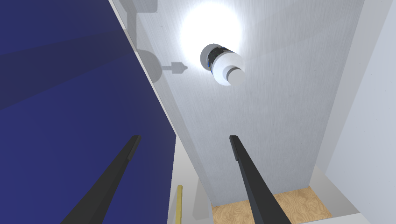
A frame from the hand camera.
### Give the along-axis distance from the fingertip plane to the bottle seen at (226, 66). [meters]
About 0.147 meters, forward only.

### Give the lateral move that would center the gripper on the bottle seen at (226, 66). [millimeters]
Just about 68 millimeters to the right.

